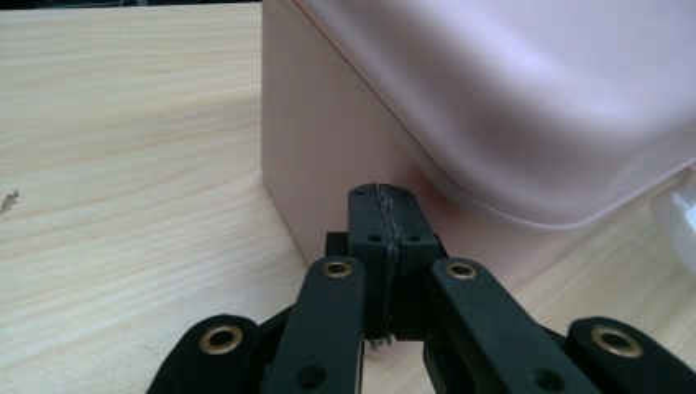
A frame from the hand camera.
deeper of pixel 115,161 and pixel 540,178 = pixel 115,161
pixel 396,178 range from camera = 10.2 centimetres
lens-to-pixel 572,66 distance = 7.5 centimetres
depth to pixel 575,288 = 23.0 centimetres
